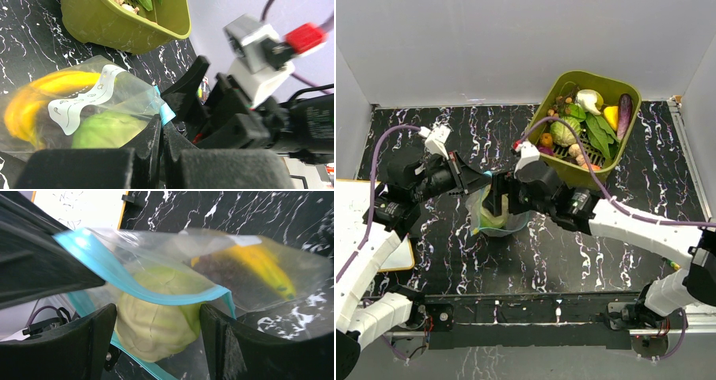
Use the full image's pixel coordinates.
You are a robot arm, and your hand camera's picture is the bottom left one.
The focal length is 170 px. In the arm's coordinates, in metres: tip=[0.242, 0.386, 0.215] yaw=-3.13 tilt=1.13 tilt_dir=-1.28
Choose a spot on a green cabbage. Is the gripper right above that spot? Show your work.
Green cabbage: pixel (157, 317)
Where the gripper would land: (157, 307)
Error right in the picture ~ 0.010 m
Error up in the picture ~ -0.008 m
Picture right, in the arm's axes = (cos(yaw), sin(yaw)) = (cos(-3.13), sin(-3.13)) = (-1.000, -0.012)
Picture up, in the arm's axes = (-sin(yaw), cos(yaw)) = (0.012, -1.000)
Move = error right * picture right + error up * picture up = 0.010 * (-1.000, -0.012) + (-0.008) * (0.012, -1.000) = (-0.010, 0.008) m
New position = tip + move = (0.242, 0.386) + (-0.010, 0.008) = (0.232, 0.394) m
Length of the move = sqrt((-0.010)**2 + 0.008**2) = 0.013 m
Lined up (within 0.02 m)? 0.013 < 0.02, so yes
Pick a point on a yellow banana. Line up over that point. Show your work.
Yellow banana: pixel (264, 269)
Where the gripper would land: (157, 307)
Error right in the picture ~ 0.090 m
Error up in the picture ~ 0.068 m
Picture right, in the arm's axes = (cos(yaw), sin(yaw)) = (cos(-3.13), sin(-3.13)) = (-1.000, -0.012)
Picture up, in the arm's axes = (-sin(yaw), cos(yaw)) = (0.012, -1.000)
Move = error right * picture right + error up * picture up = 0.090 * (-1.000, -0.012) + 0.068 * (0.012, -1.000) = (-0.089, -0.069) m
New position = tip + move = (0.242, 0.386) + (-0.089, -0.069) = (0.153, 0.317) m
Length of the move = sqrt((-0.089)**2 + (-0.069)**2) = 0.113 m
Lined up already (within 0.02 m)? 0.113 >= 0.02, so no
